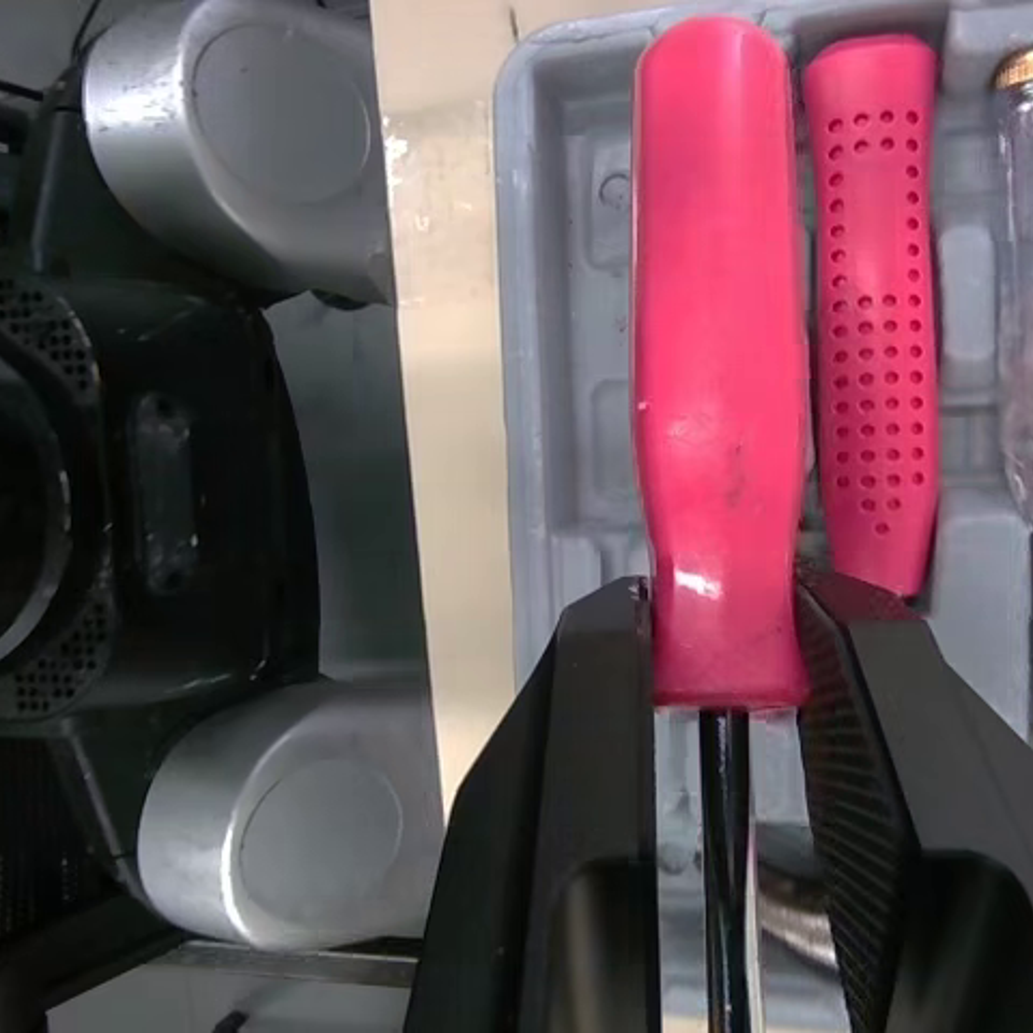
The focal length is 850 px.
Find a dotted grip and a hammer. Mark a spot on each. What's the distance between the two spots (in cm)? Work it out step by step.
Dotted grip: at (870, 323), depth ≈ 15.5 cm
Hammer: at (719, 323), depth ≈ 9.2 cm
Offset in the image plane ≈ 3.7 cm
Depth offset = 15.5 - 9.2 = 6.3 cm
Total distance = √(offset in the image plane² + depth offset²) = √(3.7² + 6.3²) = 7.3 cm
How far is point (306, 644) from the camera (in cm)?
32.0
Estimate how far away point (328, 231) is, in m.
0.28
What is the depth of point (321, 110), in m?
0.27
